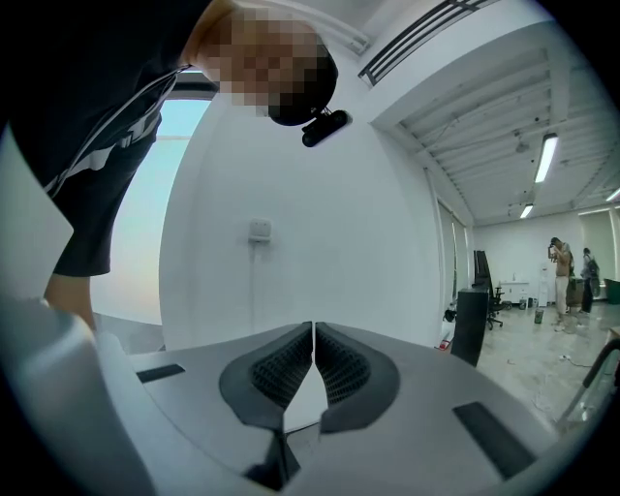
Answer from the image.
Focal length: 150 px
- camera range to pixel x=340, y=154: 79.8 cm
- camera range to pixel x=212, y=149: 48.5 cm
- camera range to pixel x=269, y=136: 60.6 cm
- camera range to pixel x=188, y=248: 43.3 cm
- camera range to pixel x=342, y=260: 72.3 cm
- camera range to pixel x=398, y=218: 100.9 cm
